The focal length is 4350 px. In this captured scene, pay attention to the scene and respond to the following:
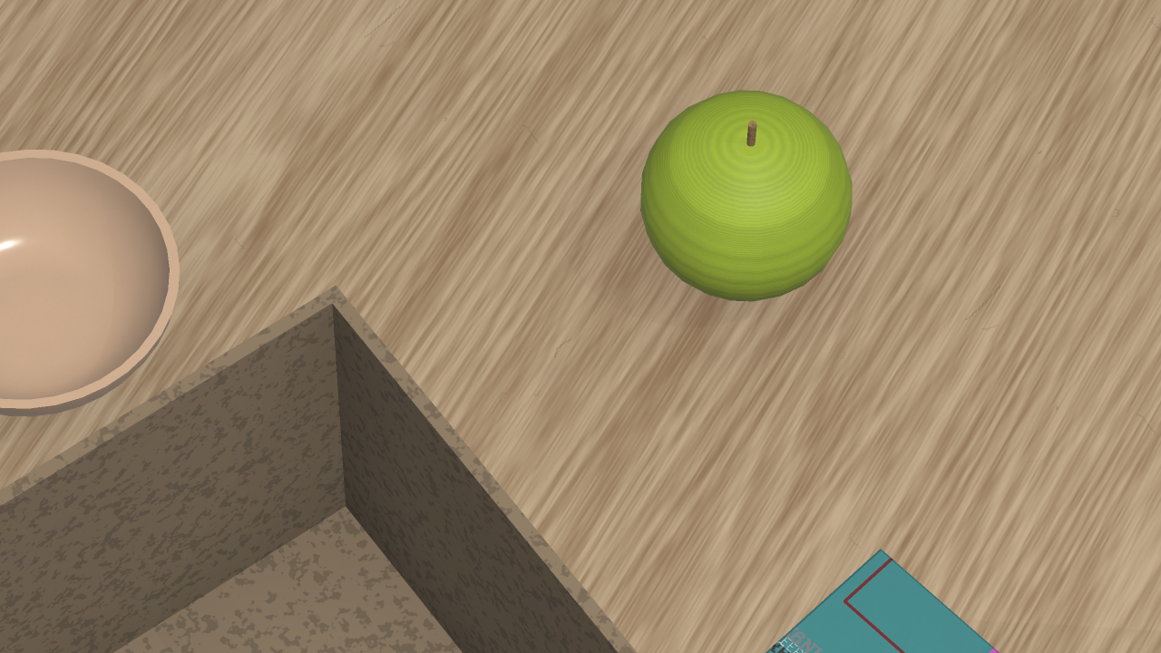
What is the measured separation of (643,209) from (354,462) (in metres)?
0.124

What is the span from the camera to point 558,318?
4.317 ft

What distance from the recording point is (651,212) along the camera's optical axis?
1292mm

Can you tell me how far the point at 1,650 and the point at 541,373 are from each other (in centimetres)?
19.4

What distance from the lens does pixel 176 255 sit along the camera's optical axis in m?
1.291

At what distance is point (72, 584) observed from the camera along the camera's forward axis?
3.954ft

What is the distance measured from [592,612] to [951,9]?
0.321 meters

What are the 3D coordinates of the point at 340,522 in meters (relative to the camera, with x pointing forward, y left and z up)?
(1.276, 0.070, -0.058)

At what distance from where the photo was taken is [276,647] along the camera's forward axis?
4.119 ft

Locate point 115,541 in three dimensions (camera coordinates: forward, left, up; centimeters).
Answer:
(120.3, 12.8, -6.0)

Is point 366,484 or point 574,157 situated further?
point 574,157

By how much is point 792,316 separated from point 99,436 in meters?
0.253

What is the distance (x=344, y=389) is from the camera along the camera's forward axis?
121.4 cm

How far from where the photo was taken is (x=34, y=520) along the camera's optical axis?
3.816 ft

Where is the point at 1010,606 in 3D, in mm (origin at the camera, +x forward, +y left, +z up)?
(1269, -125, -82)

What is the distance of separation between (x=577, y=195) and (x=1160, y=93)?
0.186 m

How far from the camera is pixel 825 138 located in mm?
1292

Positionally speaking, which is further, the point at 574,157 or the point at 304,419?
the point at 574,157

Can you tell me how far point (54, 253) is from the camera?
51.97 inches

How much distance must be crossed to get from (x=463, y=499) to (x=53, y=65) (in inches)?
10.39
